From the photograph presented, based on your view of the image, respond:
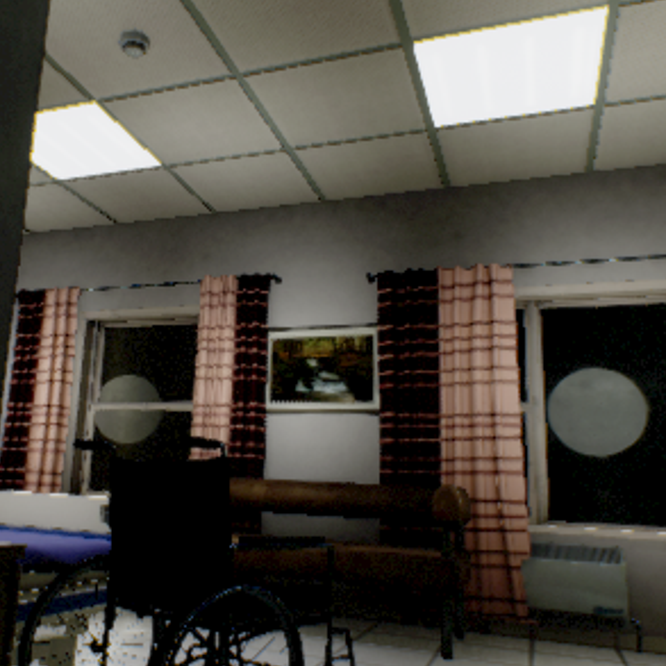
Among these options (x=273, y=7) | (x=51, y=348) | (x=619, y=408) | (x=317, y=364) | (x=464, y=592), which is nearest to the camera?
(x=273, y=7)

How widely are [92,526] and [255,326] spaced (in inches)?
117

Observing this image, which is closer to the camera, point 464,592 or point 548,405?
point 464,592

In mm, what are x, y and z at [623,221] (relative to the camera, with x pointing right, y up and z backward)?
(2029, 799, -5603)

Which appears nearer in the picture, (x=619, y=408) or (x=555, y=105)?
(x=555, y=105)

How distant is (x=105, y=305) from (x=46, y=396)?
3.26 feet

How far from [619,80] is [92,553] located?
389 cm

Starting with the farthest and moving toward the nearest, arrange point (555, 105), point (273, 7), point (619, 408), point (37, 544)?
point (619, 408) > point (555, 105) > point (273, 7) > point (37, 544)

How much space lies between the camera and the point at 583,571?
16.5ft

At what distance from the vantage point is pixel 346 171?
565 centimetres

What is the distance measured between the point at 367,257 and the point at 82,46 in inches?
111

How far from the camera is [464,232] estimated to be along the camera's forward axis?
587 centimetres

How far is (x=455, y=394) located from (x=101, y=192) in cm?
332

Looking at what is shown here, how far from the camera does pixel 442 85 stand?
14.8ft

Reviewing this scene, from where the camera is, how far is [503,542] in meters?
5.17

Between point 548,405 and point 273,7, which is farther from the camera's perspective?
point 548,405

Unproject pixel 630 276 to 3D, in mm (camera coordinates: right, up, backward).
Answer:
(2040, 400, -5510)

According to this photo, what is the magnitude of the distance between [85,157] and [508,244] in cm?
328

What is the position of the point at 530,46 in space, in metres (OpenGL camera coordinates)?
(1.04, 1.56, -4.16)

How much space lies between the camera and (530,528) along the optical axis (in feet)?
17.0

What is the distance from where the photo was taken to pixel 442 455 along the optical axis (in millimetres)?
5353

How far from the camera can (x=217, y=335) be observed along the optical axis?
235 inches

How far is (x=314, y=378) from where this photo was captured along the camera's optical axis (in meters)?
5.89
